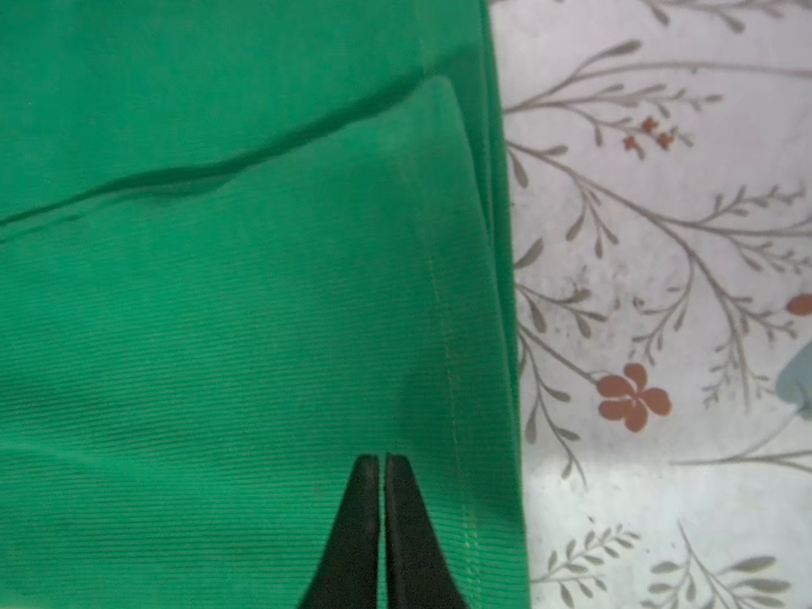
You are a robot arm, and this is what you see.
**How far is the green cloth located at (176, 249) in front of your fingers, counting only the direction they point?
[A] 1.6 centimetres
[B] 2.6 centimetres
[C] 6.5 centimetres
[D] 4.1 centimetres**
D

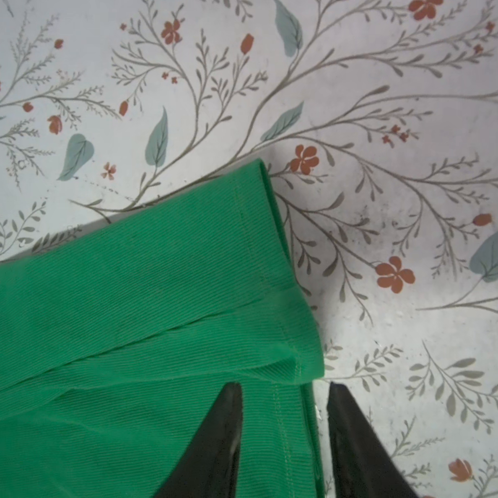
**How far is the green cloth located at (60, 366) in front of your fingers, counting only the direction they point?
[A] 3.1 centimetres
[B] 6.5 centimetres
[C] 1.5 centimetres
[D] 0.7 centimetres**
B

